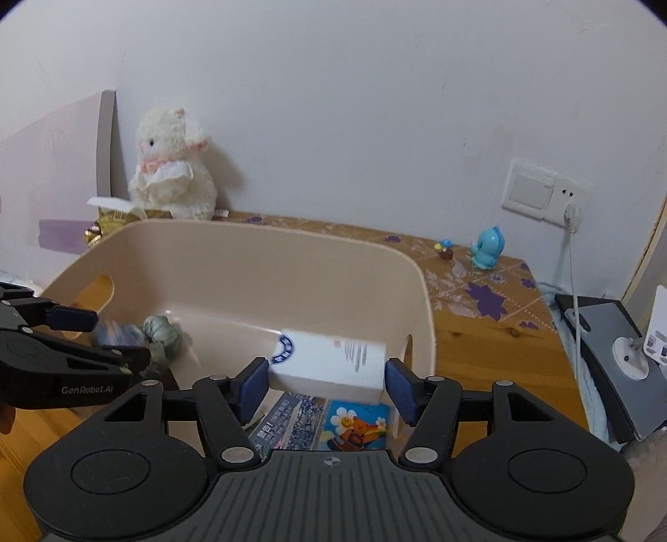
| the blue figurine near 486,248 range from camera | 441 millimetres |
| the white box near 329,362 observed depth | 136 millimetres |
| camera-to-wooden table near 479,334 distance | 345 millimetres |
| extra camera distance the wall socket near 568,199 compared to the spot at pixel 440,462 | 358 millimetres |
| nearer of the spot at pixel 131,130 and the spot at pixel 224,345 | The spot at pixel 224,345 |
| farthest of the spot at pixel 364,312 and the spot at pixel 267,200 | The spot at pixel 267,200 |
